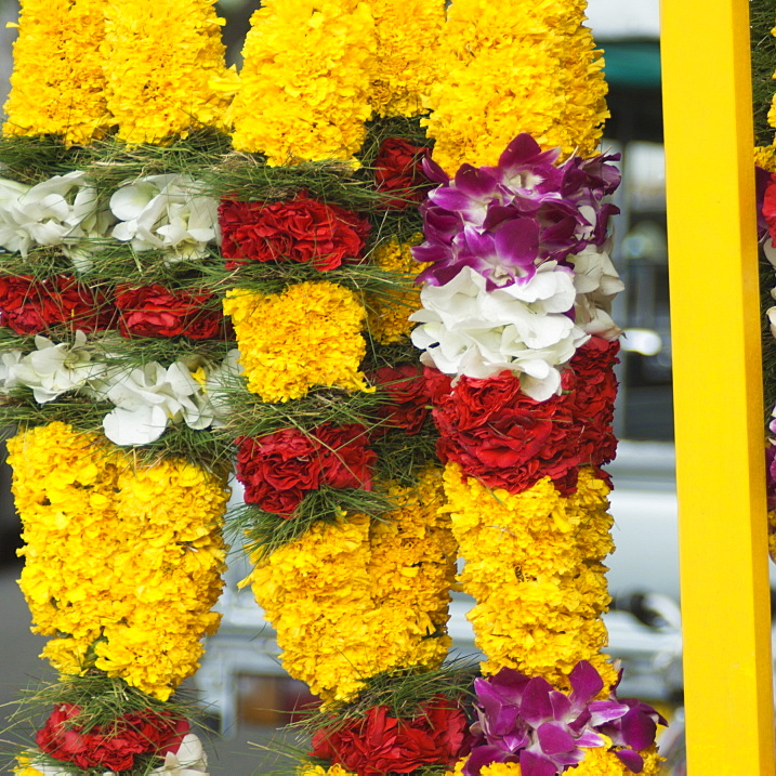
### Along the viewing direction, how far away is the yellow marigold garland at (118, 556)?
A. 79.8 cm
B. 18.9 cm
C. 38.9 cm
A

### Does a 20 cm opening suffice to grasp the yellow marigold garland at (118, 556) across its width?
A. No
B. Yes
B

